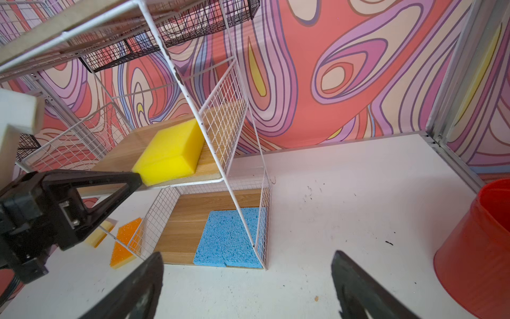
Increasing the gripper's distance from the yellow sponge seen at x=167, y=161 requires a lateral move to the right.
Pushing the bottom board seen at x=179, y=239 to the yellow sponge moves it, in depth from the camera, closer
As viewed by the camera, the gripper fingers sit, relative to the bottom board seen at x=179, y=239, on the right.
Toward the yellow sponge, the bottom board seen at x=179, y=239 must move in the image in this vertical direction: up.
